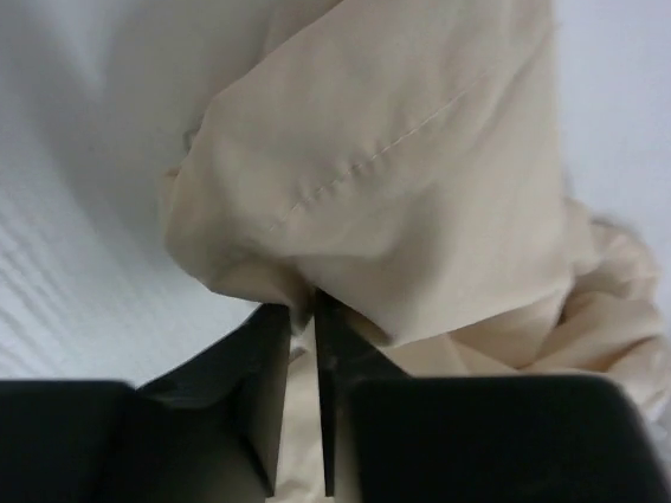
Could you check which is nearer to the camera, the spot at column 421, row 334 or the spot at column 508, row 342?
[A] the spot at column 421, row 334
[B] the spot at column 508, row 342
[A] the spot at column 421, row 334
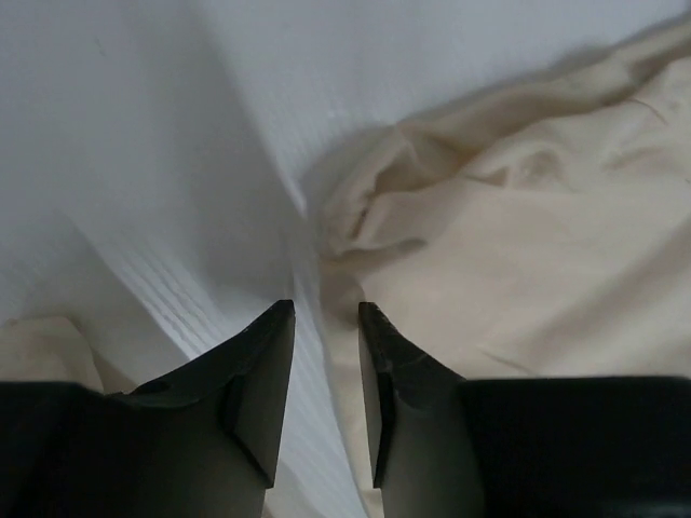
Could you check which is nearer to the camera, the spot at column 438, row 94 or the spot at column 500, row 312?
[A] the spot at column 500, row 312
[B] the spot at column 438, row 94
[B] the spot at column 438, row 94
